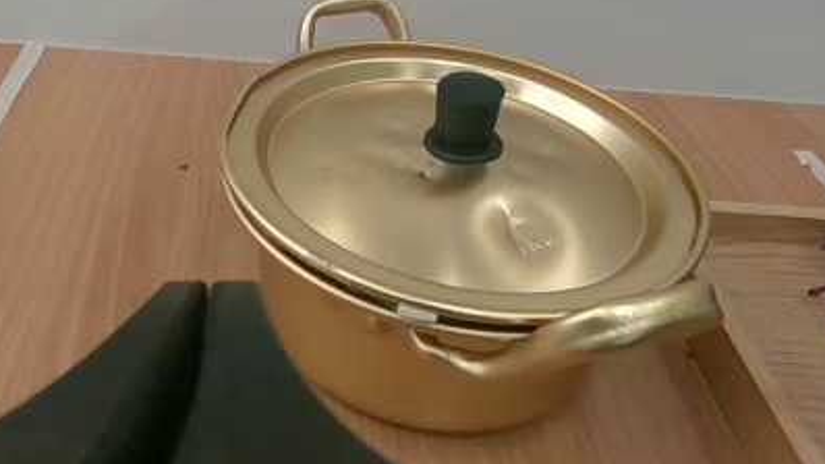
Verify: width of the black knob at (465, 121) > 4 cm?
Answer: no
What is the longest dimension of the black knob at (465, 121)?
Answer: It measures roughly 3.2 cm.
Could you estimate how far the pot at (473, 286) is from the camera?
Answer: Approximately 23.3 cm.
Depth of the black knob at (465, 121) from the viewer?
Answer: 27.3 cm from the camera.
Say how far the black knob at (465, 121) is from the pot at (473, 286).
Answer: About 6.2 cm apart.
